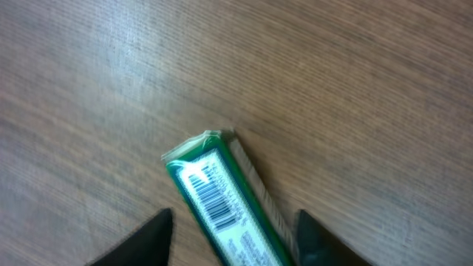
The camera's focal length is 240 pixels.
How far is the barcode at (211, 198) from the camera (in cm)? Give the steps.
Actual size ≈ 2.0 cm
Endpoints: (203, 181), (226, 227)
Size in the image = √((226 - 203)² + (227 - 181)²) = 51 px
Distance from the camera = focal length · actual size / size in the image = 240 · 2.0 / 51 = 9.4 cm
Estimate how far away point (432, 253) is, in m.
0.112
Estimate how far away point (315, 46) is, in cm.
11.6
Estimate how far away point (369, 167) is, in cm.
11.4
